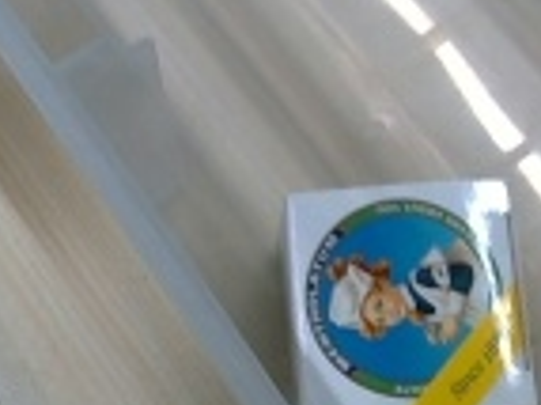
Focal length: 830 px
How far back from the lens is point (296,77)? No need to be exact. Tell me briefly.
About 24 cm from the camera.
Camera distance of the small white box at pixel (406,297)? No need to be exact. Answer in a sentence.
It's about 16 cm away.
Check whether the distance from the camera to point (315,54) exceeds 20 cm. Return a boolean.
true
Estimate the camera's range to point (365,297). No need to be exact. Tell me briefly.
Roughly 16 cm.
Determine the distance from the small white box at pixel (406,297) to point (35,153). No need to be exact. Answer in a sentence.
That's roughly 13 cm.
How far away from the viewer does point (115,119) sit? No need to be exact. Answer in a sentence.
It's 24 cm away.
